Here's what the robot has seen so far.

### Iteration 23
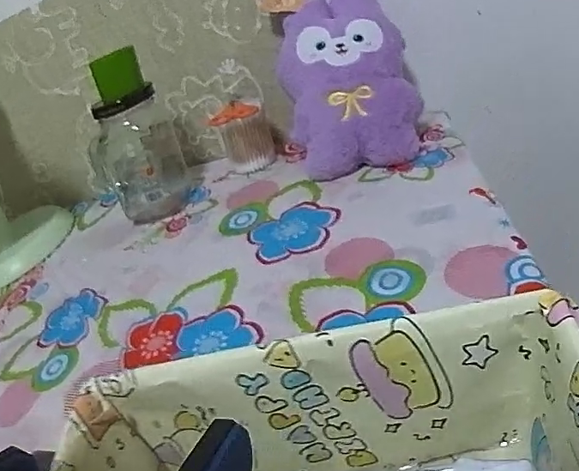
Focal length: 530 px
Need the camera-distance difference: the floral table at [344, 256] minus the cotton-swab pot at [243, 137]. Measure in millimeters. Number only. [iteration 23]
-186
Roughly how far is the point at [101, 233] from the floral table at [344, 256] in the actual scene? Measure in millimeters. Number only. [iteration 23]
328

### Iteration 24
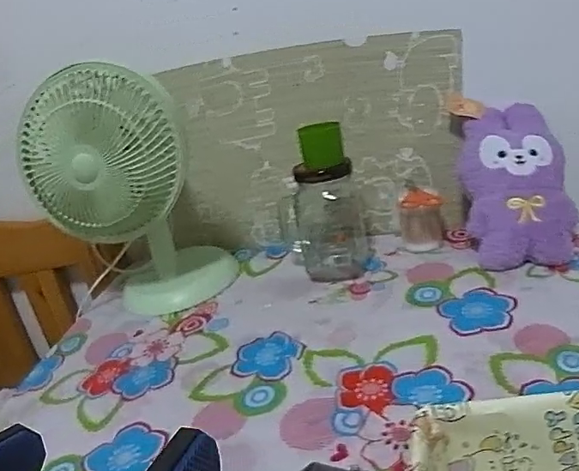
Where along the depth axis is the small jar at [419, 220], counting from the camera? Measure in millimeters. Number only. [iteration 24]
659
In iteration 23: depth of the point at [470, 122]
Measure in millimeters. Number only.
653
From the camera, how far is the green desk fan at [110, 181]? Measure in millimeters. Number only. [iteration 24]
564
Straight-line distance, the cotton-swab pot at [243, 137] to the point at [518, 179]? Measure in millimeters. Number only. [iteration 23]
383
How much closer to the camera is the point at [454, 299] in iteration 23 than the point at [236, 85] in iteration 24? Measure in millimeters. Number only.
399
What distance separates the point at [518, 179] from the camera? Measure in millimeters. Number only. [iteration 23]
688
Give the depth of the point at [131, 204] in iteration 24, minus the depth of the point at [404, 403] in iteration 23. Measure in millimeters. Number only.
392
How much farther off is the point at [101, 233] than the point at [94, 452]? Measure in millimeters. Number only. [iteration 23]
412
